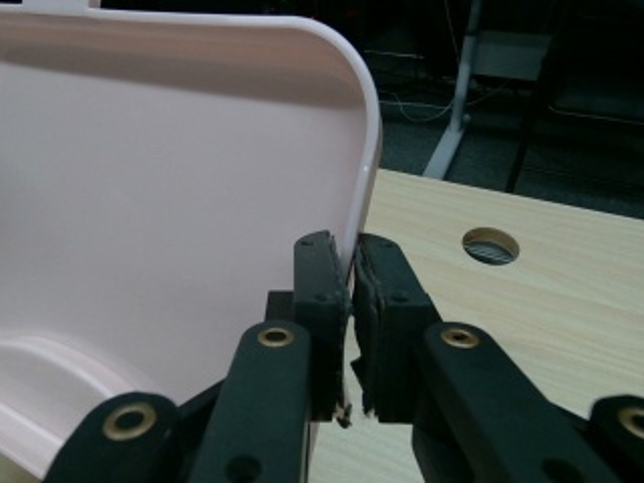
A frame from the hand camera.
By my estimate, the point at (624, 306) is 35.2 cm from the camera.
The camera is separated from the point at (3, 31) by 17.5 cm.
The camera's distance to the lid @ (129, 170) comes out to 17.2 cm.
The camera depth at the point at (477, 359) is 6.6 cm.
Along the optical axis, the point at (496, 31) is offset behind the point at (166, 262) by 127.2 cm.
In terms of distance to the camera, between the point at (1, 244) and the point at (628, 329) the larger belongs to the point at (628, 329).
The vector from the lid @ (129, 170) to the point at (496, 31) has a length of 156.6 cm.
